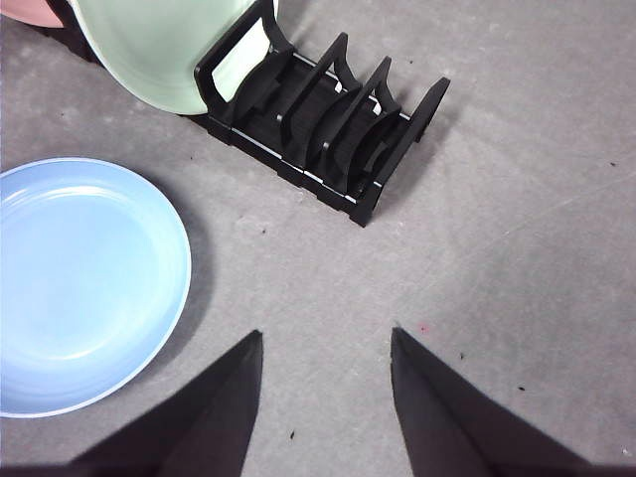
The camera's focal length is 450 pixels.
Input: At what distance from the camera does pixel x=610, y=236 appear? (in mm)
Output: About 417 mm.
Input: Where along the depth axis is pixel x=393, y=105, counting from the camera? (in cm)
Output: About 40.8 cm.
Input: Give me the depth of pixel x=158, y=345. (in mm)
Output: About 325 mm.
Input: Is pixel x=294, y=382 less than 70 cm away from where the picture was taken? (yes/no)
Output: Yes.
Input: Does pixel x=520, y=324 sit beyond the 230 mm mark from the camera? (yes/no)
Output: Yes.
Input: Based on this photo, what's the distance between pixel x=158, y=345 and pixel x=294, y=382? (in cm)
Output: About 10.5 cm.
